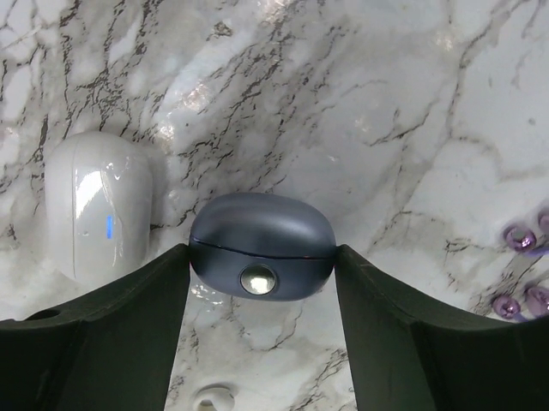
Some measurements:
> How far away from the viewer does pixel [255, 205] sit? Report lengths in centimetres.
Around 14 centimetres.
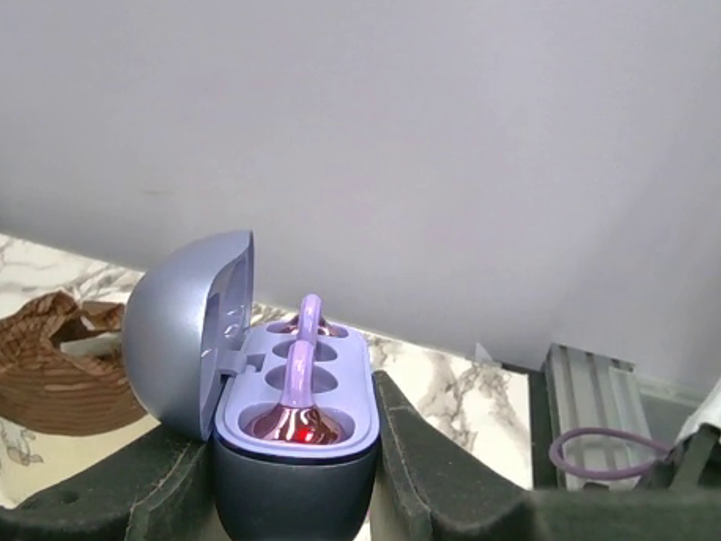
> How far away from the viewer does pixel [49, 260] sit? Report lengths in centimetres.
Around 68 centimetres.
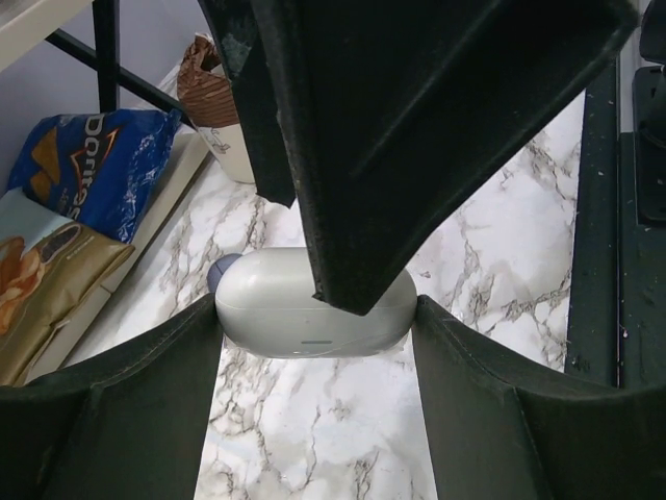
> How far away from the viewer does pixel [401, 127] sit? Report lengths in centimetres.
Around 8 centimetres.
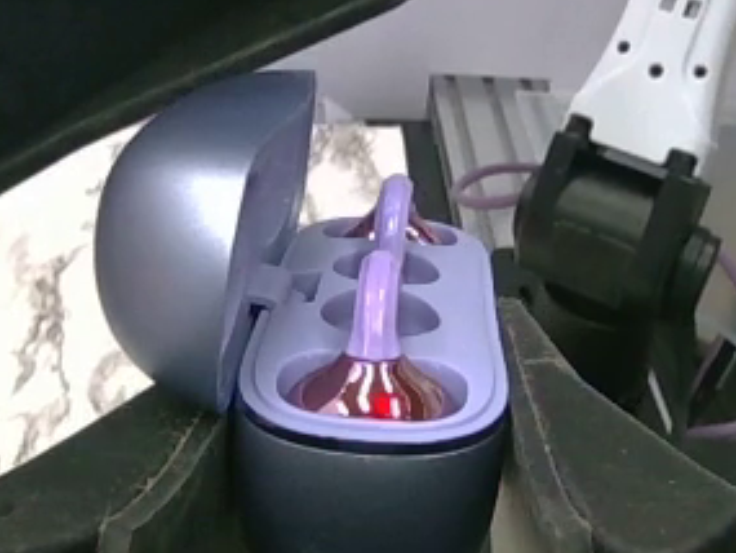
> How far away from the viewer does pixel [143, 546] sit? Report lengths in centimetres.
Around 8 centimetres.
